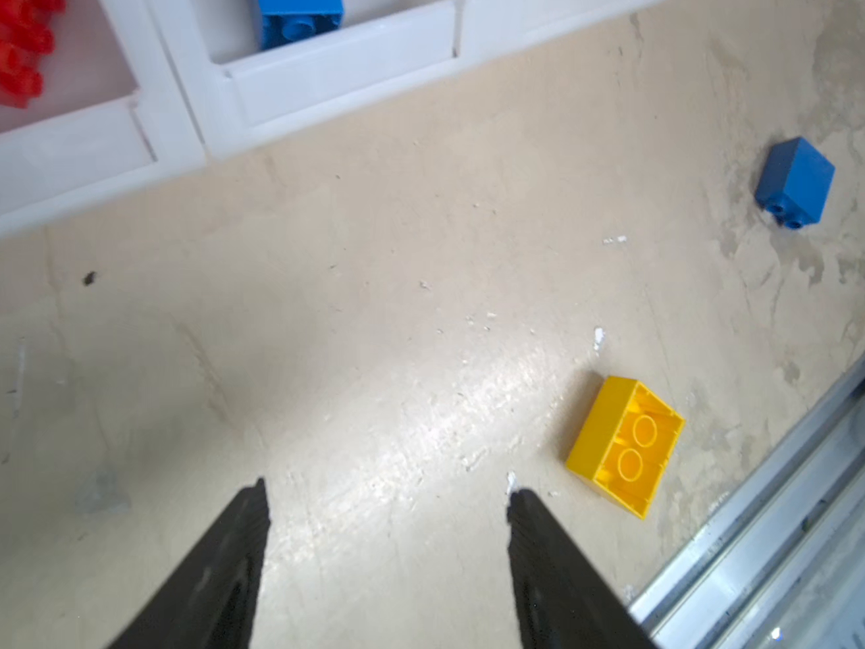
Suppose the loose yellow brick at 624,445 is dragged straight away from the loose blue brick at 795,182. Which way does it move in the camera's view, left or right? Left
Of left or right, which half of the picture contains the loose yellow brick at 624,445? Right
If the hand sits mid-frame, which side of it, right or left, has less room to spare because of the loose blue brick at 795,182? Right
